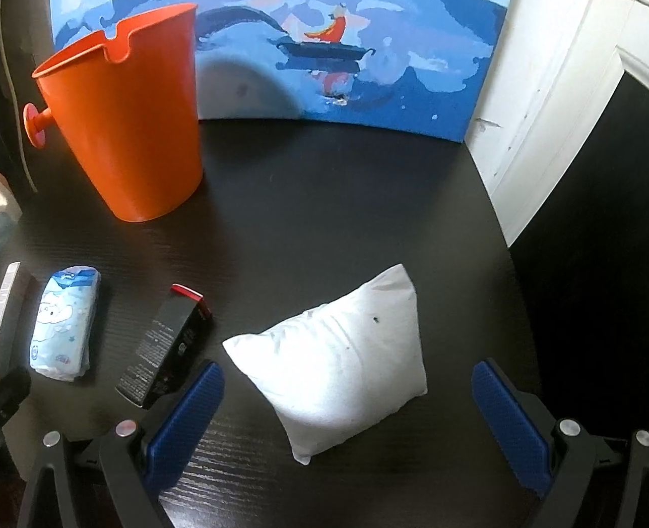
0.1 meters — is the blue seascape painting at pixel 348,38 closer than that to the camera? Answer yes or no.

no

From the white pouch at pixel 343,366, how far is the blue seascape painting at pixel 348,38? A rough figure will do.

~0.27 meters

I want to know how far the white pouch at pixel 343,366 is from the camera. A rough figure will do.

~0.11 meters

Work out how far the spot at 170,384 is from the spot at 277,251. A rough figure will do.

~0.11 meters

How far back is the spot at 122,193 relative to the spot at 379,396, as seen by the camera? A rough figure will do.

~0.07 meters

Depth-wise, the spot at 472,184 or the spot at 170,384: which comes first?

the spot at 170,384

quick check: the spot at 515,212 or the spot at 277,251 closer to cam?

the spot at 277,251

